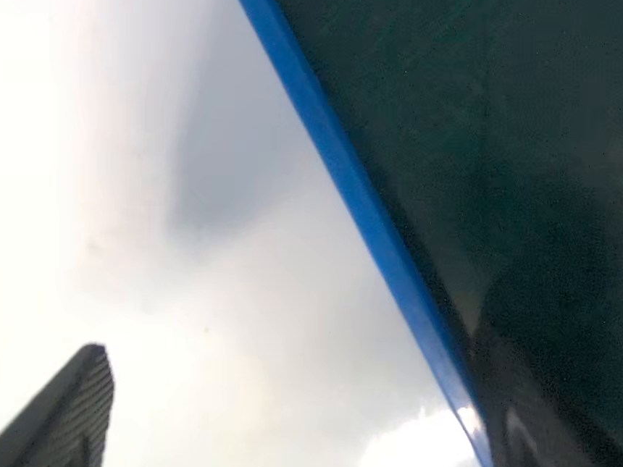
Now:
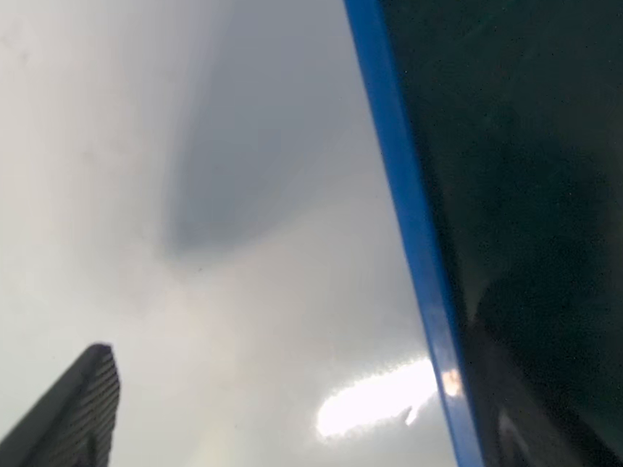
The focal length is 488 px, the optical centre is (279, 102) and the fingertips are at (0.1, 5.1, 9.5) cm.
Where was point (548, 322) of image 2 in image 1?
[551, 311]
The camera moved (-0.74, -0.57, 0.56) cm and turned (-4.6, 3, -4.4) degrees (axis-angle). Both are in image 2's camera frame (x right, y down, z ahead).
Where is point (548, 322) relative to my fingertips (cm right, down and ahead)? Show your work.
In image 1: (551, 311)
Lens distortion: small
With the camera's turn undone = (551, 311) rotated by (4.6, -3, 4.4) degrees = (496, 279)
Parallax in x = 496 − 548 = -52 px
Pixels from centre = 496 − 279 = 217 px
Depth = (focal length × move right − pixels from centre × move ahead) / parallax = (488 × (-0.74) − 217 × 0.56) / (-52) = (-361.12 − 121.52) / (-52) = -482.64 / (-52) = 9.3 cm
Right of the camera ≈ 5.1 cm
Down from the camera ≈ 3.9 cm
Offset = (right, down, depth) − fingertips = (5.1, 3.9, 9.3) − (0.1, 5.1, 9.5) = (5.0, -1.2, -0.2) cm
If I closed now, would that point be between the fingertips? no
